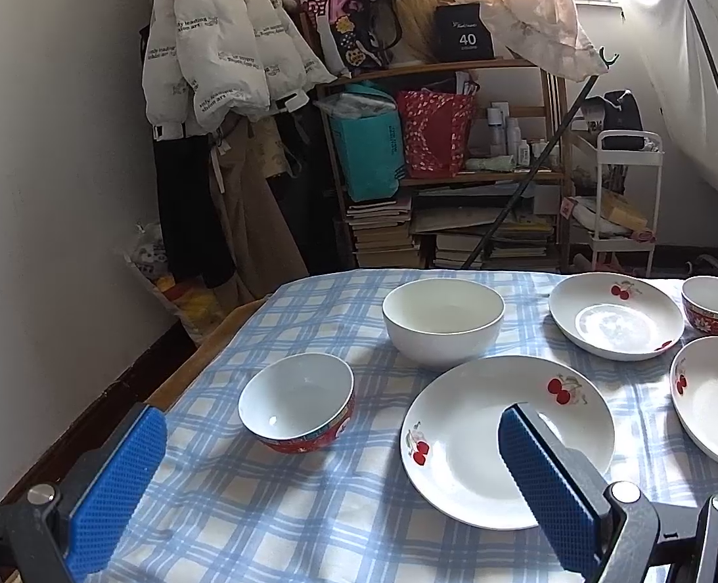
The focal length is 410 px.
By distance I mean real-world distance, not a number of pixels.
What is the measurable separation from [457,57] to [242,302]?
96.4 centimetres

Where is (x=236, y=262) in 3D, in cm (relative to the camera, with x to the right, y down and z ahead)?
(-36.8, -8.6, 118.2)

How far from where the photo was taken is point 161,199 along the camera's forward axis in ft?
3.397

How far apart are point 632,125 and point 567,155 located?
24.9 cm

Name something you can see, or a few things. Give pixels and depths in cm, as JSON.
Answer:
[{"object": "small bowl", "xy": [297, 404], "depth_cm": 40.0}, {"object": "plate", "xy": [464, 441], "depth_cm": 34.2}]

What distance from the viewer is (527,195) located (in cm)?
113.2

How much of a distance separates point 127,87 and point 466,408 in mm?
1318

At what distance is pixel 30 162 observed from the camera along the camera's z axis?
2.540ft

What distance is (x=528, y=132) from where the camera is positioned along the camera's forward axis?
1.154 metres

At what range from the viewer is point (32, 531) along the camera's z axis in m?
0.046

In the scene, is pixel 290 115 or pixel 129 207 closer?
pixel 129 207

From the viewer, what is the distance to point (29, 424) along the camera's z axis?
0.783m

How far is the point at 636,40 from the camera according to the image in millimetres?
834

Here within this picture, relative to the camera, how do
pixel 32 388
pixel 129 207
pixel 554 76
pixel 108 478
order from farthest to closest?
pixel 129 207, pixel 554 76, pixel 32 388, pixel 108 478

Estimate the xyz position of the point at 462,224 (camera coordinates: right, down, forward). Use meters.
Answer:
(0.306, -0.196, 1.166)

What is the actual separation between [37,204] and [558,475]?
1192 millimetres

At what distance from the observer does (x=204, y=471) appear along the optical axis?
35.2 centimetres

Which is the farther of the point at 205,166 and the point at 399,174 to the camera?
the point at 399,174
